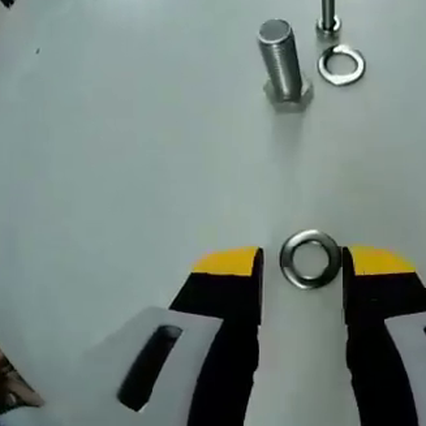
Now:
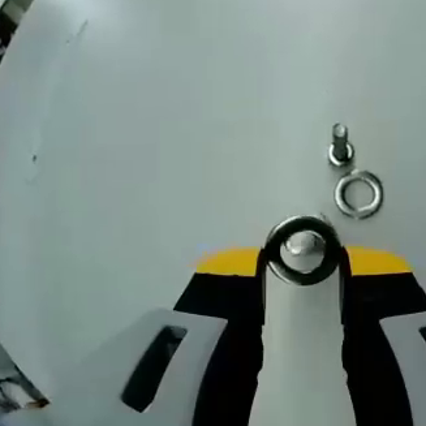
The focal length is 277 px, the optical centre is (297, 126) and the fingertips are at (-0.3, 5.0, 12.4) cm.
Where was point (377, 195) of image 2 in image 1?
[359, 69]
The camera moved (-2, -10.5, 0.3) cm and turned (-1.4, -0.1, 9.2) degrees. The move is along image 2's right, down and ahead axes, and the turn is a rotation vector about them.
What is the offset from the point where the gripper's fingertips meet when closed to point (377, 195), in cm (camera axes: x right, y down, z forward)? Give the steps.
Match in image 1: (359, 69)
Lens distortion: small
Corrected for the turn = (359, 69) rotated by (1.4, 0.1, -9.2) degrees = (349, 53)
Parallax in y = 53 − 195 = -142 px
Pixels from centre = 53 − 126 = -73 px
Depth = (focal length × move down − pixels from centre × move ahead) ÷ parallax = (277 × (-10.5) − (-73) × 0.3) ÷ (-142) = (-2908.5 − (-21.9)) ÷ (-142) = -2886.6 ÷ (-142) = 20.3 cm
Right of the camera ≈ 6.2 cm
Down from the camera ≈ 5.4 cm
From the fingertips = (right, down, depth) − fingertips = (6.2, 5.4, 20.3) − (-0.3, 5.0, 12.4) = (6.5, 0.4, 7.9) cm
Would closing now pinch that exact spot? no
